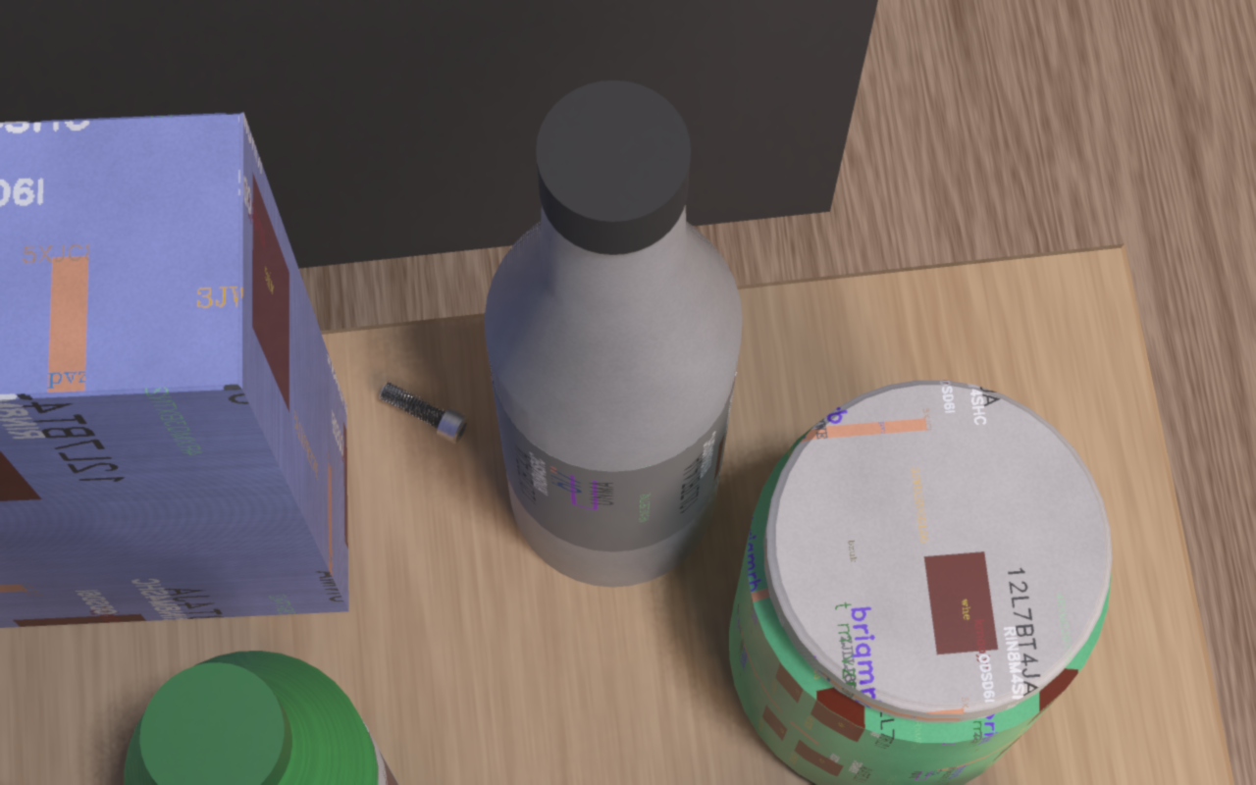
distance camera to the bolt @ [427, 412] ... 66 cm
the bottle @ [613, 345]-to-spot at [472, 358] depth gap ... 18 cm
the spot at [982, 782] camera distance ... 63 cm
viewer distance to the jar @ [917, 586] ... 53 cm
distant one of the spot at [712, 428], the spot at [1240, 779] ... the spot at [1240, 779]
